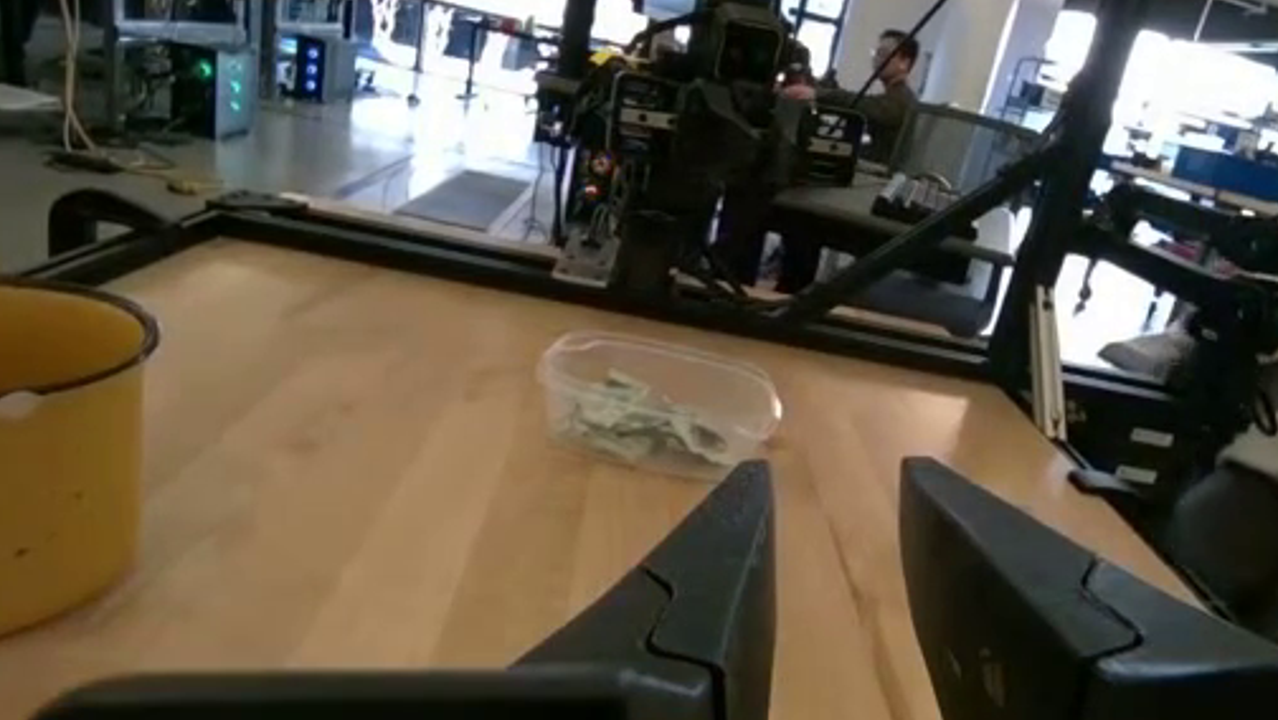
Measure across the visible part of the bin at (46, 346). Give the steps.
True span: about 12.5 cm
Opposite edges: (46, 285), (46, 617)
Span in the image = 617 - 285 = 332 px
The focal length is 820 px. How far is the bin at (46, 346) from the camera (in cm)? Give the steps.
Depth = focal length * true span / span in the image = 820 * 12.5 / 332 = 30.9 cm
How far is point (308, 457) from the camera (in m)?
0.418
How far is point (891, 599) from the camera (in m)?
0.418
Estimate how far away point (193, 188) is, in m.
3.193
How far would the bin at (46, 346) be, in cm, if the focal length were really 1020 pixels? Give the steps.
Depth = focal length * true span / span in the image = 1020 * 12.5 / 332 = 38.4 cm
